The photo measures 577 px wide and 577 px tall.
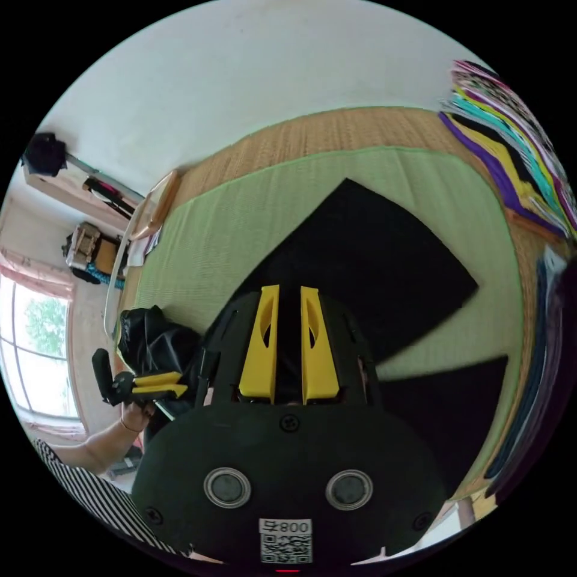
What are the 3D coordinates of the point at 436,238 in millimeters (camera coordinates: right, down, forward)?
(250, -97, 223)

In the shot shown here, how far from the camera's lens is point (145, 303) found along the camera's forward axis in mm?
558

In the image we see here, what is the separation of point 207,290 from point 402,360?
43.4 cm

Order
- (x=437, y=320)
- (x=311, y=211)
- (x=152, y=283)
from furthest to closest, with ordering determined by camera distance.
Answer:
1. (x=152, y=283)
2. (x=311, y=211)
3. (x=437, y=320)

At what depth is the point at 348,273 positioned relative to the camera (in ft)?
0.868

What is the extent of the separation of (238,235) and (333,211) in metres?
0.230

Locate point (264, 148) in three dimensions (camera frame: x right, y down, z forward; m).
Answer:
(-0.099, -0.516, 0.466)

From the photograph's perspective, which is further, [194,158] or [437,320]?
[194,158]

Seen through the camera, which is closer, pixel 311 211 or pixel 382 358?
pixel 382 358

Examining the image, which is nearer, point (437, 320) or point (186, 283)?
point (437, 320)

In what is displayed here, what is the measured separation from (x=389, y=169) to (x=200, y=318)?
1.879ft

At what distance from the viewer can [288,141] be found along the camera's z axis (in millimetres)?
428

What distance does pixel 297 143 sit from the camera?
1.340ft

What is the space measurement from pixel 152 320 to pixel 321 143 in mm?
724

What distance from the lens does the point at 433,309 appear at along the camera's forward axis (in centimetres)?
21.0

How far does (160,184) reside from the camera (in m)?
0.719

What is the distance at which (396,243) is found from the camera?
249 millimetres

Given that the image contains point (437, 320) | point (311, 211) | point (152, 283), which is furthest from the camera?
point (152, 283)

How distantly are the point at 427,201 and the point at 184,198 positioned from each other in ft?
2.870

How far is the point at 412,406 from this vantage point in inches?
7.40

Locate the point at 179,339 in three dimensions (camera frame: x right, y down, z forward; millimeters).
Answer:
(-272, 108, 350)

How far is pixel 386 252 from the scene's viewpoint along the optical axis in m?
0.253

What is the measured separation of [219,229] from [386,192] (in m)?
0.428
